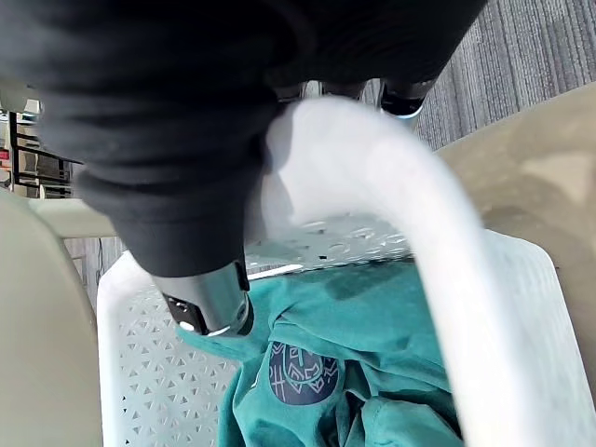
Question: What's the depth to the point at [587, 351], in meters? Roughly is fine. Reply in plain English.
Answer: The distance between the lens and the point at [587, 351] is 0.13 m.

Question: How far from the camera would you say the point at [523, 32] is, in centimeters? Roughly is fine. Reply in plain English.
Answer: The camera is separated from the point at [523, 32] by 50 cm.

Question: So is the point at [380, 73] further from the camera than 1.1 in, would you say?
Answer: Yes

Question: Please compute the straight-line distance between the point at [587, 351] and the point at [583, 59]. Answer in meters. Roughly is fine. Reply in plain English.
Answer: Measured point to point, the point at [587, 351] and the point at [583, 59] are 0.58 m apart.

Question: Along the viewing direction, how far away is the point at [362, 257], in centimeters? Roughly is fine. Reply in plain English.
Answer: The estimated depth of the point at [362, 257] from the camera is 12 cm.

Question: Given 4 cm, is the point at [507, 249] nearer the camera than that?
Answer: No

